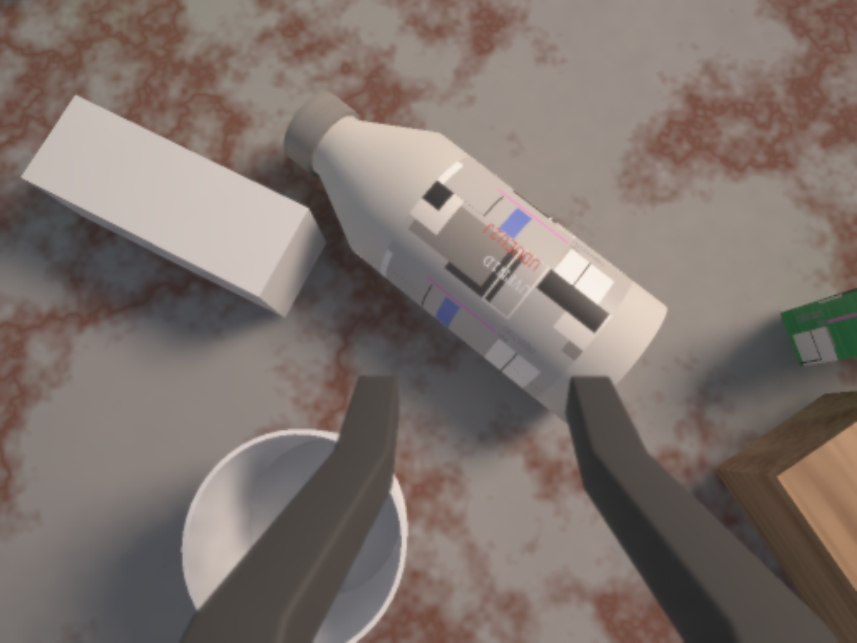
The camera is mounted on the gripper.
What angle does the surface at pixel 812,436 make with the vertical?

Approx. 0°

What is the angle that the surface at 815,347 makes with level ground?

Approx. 90°

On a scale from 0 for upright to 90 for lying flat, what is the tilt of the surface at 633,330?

Approx. 79°

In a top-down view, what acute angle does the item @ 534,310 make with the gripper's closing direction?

Approx. 39°

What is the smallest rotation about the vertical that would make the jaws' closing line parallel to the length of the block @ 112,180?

Approx. 26°

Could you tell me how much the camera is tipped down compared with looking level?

Approx. 80°

